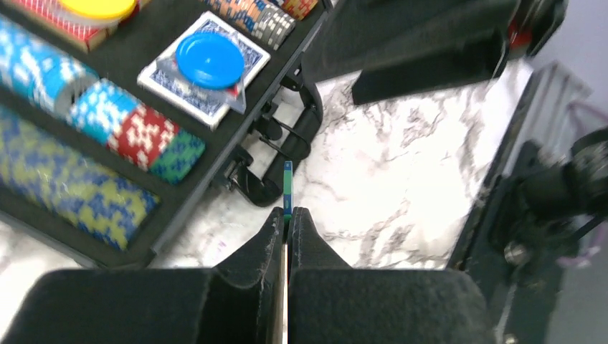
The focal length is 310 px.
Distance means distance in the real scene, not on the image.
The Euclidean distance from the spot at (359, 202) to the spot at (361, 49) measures 8.5 inches.
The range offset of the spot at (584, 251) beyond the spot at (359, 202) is 3.4 inches.
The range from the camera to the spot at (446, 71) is 6.9 inches.
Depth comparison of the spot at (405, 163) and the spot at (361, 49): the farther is the spot at (405, 163).
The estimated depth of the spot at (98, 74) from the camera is 8.7 inches.
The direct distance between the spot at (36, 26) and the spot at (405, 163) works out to 13.8 inches.
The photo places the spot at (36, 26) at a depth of 8.5 inches.
